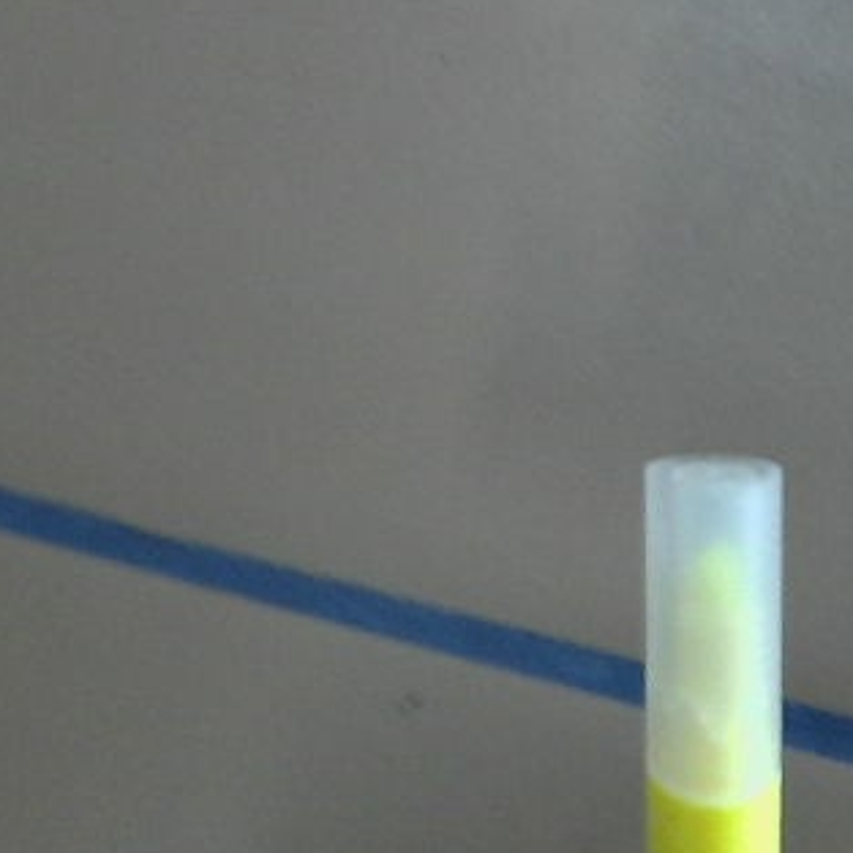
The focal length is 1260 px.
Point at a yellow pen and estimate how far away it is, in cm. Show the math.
Location: (715, 510)
Edges: (647, 692), (780, 692)
Span in pixels = 780 - 647 = 133 px
Real span ≈ 1.5 cm
Depth = focal length * real span / span in pixels = 1260 * 1.5 / 133 = 14.2 cm
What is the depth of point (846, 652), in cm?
28.8
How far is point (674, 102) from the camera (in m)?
0.32
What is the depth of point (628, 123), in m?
0.32
